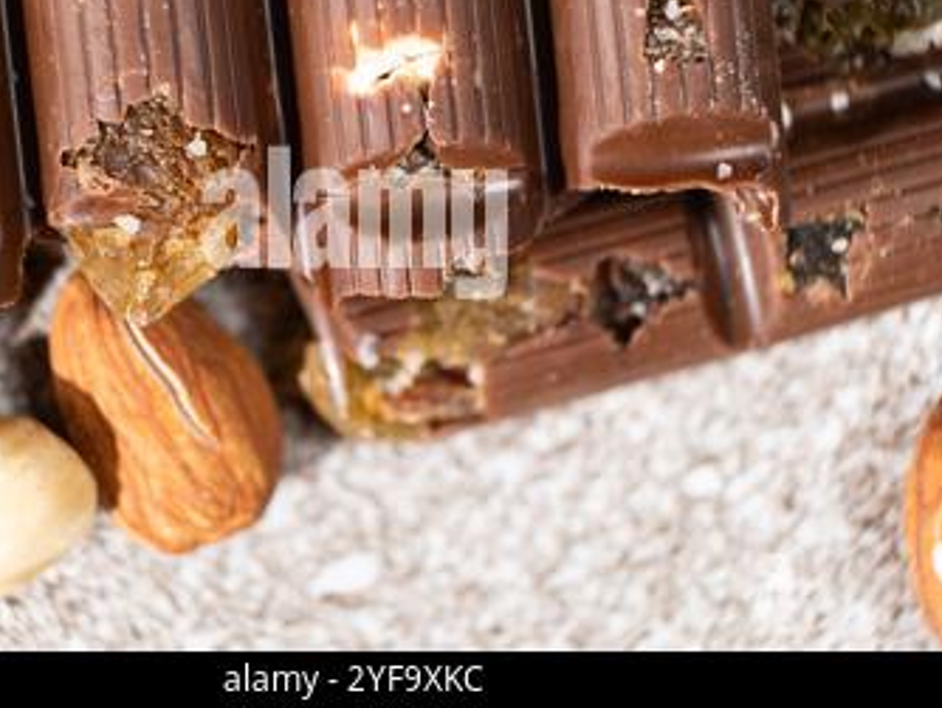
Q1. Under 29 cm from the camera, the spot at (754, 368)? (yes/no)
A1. Yes

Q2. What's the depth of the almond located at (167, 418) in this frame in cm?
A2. 18.8 cm

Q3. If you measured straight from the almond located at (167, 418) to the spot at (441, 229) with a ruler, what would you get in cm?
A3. 2.6 cm

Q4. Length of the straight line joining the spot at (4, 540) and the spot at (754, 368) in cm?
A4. 5.6 cm

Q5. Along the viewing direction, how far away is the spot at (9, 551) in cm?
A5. 18.8 cm

